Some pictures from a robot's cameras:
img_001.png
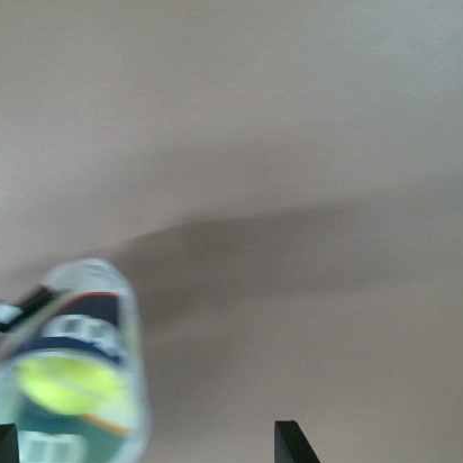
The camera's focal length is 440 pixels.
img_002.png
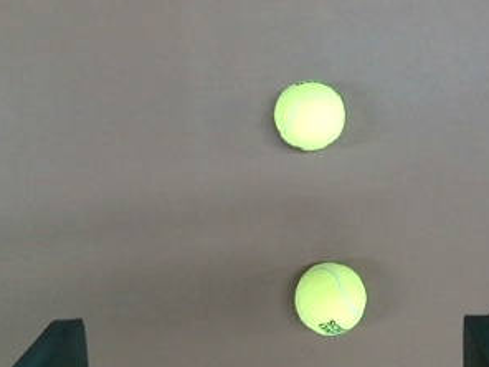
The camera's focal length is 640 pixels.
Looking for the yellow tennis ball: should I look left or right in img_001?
Left
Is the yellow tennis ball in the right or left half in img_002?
Right
